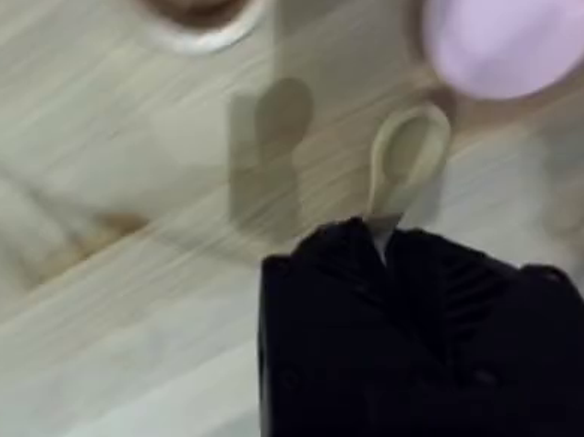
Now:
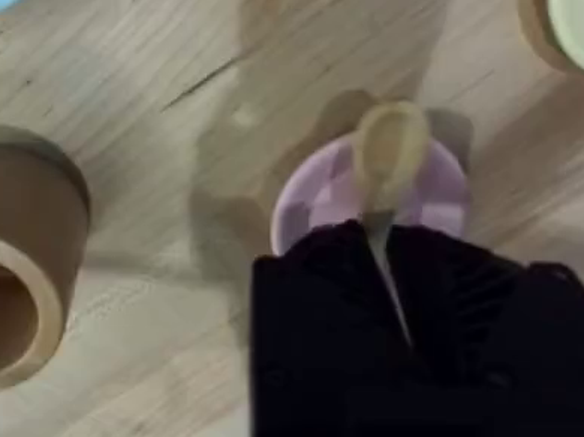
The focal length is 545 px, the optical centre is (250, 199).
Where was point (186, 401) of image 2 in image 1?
[308, 190]
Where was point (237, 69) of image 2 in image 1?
out of view
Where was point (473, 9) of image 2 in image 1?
out of view
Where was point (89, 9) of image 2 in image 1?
out of view
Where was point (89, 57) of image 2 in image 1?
out of view
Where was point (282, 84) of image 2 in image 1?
out of view
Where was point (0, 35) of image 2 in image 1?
out of view
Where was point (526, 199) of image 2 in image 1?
out of view
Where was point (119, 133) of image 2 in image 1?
out of view
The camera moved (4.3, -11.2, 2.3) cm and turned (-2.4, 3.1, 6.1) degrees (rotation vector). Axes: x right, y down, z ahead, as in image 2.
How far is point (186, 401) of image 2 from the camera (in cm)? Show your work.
Same point in image 1: (308, 190)
Lens distortion: small
Without the rotation = (308, 190) rotated by (2.4, -3.1, -6.1) degrees = (276, 163)
Shift in y = 163 - 401 = -238 px
Pixels from centre = 163 - 199 = -36 px
Depth = (focal length × move down - pixels from centre × move ahead) / shift = (545 × (-11.2) - (-36) × 2.3) / (-238) = (-6104 - (-82.8)) / (-238) = -6021.2 / (-238) = 25.3 cm
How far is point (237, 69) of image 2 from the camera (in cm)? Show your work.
Same point in image 1: out of view, so can't triangulate
Estimated depth ≈ 18.9 cm
